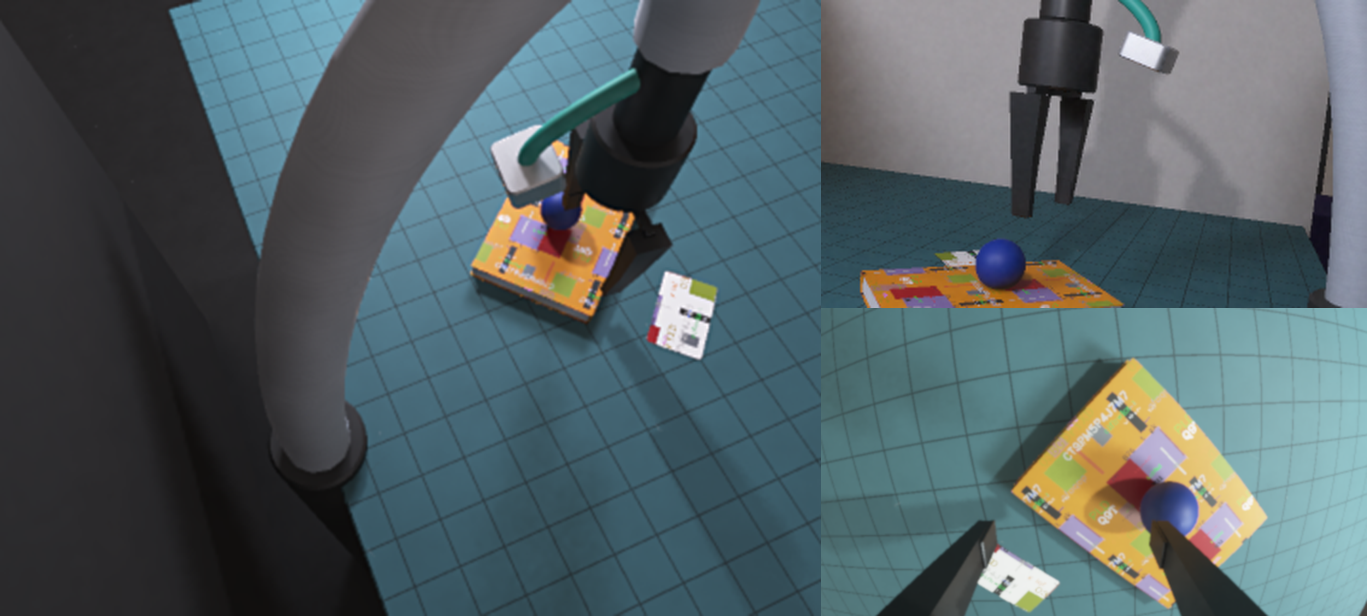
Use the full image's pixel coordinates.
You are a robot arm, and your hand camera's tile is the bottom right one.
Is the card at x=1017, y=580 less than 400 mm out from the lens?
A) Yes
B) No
A) Yes
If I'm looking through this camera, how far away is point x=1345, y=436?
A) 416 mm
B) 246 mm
B) 246 mm
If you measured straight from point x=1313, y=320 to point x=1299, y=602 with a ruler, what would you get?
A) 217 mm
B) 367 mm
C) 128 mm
B) 367 mm
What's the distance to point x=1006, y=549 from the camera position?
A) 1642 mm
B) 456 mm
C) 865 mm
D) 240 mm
D) 240 mm
